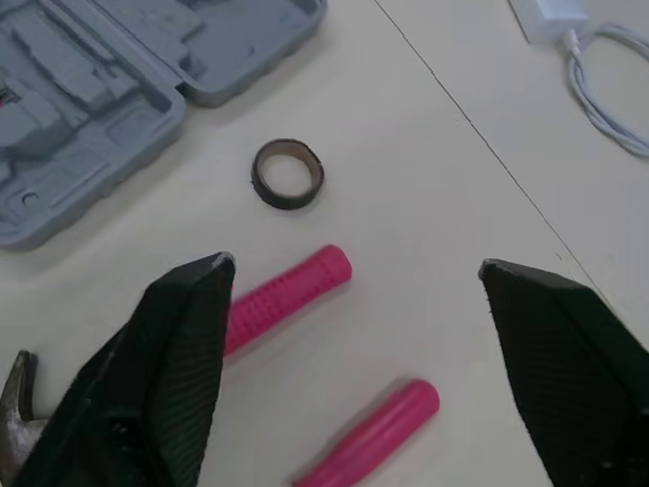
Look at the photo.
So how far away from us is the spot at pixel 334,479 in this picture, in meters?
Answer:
0.204
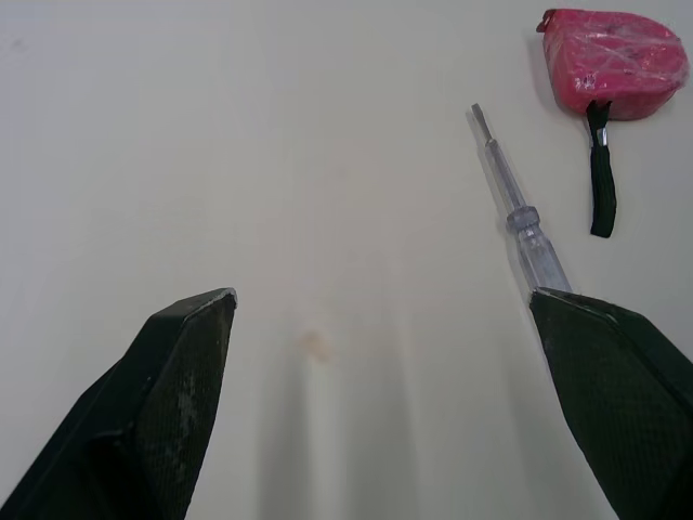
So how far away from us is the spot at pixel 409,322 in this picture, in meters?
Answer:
0.153
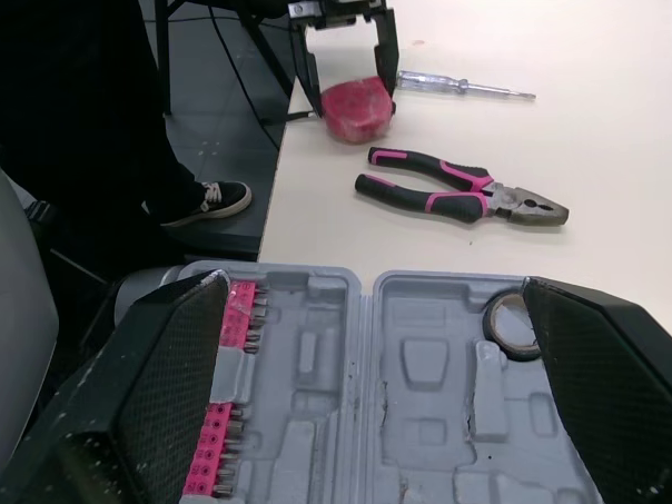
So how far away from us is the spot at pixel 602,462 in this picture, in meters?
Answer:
0.071
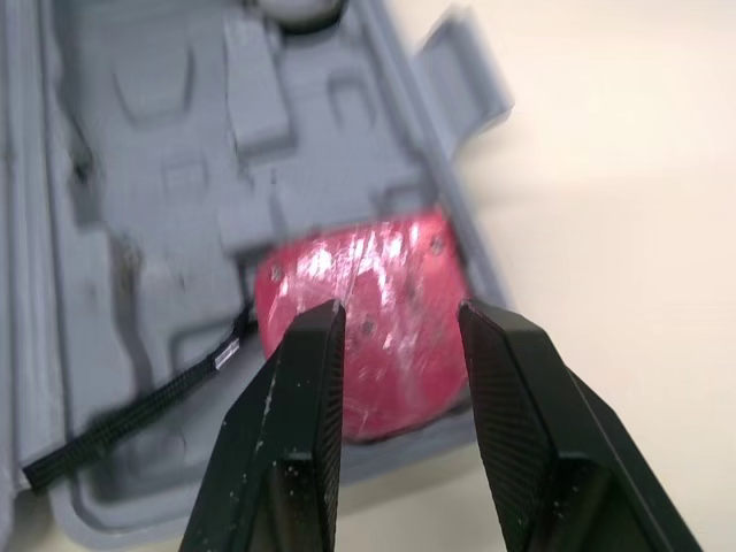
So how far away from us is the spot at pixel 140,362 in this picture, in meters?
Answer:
0.120
